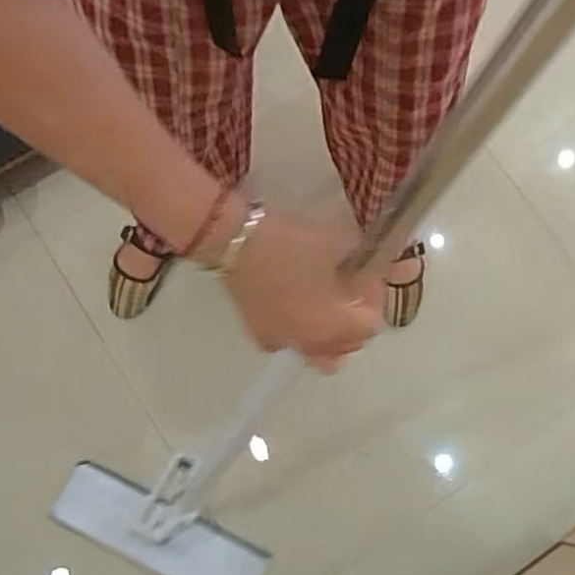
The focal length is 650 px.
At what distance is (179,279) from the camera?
3.931 ft

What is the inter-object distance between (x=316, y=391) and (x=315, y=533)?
24.0 centimetres

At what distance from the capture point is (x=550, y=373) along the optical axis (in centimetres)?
120.4

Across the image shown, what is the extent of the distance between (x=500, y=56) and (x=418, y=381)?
3.155 ft

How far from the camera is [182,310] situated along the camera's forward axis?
1173mm

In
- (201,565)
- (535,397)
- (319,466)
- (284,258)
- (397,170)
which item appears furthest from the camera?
(535,397)

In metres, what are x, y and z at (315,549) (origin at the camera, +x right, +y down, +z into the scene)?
(0.045, 0.434, 1.024)

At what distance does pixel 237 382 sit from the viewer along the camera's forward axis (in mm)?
1105

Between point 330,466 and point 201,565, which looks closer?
point 201,565

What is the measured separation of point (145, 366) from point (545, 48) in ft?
3.168

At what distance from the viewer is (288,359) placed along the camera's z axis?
1.132 meters

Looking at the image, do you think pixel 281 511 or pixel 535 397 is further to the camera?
pixel 535 397

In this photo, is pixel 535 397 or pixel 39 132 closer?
pixel 39 132

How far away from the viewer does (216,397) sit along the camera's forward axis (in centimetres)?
109.3

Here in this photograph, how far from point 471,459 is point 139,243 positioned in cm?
70.7

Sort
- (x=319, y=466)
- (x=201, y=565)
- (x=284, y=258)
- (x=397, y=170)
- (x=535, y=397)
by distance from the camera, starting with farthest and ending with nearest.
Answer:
1. (x=535, y=397)
2. (x=319, y=466)
3. (x=201, y=565)
4. (x=397, y=170)
5. (x=284, y=258)

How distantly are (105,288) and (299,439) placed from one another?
443 mm

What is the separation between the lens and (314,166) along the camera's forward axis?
115.8cm

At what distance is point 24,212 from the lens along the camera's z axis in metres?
1.204

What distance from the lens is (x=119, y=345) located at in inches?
45.42

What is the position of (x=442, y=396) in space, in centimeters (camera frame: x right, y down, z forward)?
(29.1, 20.6, 118.5)

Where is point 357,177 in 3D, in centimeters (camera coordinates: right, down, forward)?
(10.2, -15.7, 96.3)

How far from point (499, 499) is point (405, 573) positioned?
0.733ft
